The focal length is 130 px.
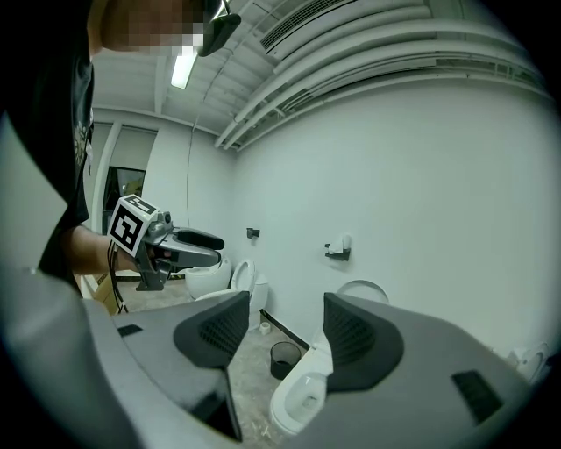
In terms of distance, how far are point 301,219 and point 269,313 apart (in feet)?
4.062

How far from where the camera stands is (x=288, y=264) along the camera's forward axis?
4.365 ft

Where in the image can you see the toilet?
(301, 397)

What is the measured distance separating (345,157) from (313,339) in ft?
4.534

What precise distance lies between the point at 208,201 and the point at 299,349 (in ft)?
8.459

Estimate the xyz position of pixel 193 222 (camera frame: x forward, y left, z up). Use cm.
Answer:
(208.6, 159.5, 12.1)

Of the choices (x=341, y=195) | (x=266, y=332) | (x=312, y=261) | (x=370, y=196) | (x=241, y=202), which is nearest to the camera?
(x=370, y=196)

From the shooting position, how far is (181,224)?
77.05 inches

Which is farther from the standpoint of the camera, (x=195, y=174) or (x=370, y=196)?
(x=195, y=174)

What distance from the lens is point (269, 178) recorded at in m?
1.624

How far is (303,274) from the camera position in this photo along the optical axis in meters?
1.192

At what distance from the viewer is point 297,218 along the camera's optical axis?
127.8 centimetres

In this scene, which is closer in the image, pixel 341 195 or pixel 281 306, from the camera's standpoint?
pixel 341 195

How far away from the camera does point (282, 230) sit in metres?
1.415

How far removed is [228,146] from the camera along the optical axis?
208.6 centimetres

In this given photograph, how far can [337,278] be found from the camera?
0.968 meters

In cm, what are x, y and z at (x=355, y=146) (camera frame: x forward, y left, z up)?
(89.2, -58.0, 67.1)

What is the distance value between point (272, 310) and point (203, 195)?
7.167 ft
